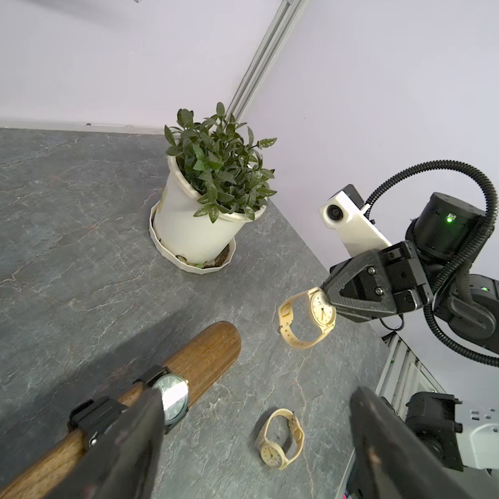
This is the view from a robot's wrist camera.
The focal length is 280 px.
Prompt: Tool tip moves 6 cm along its heading. Still short of the watch at <271, 451> afterwards?
a: Yes b: No
Response: a

Prompt: The watch at <271, 451> is the target. How far do I shift sideways and vertically to align?
a: 3 cm to the right / 29 cm up b: 3 cm to the left / 29 cm down c: 3 cm to the left / 29 cm up d: 3 cm to the right / 29 cm down
Response: d

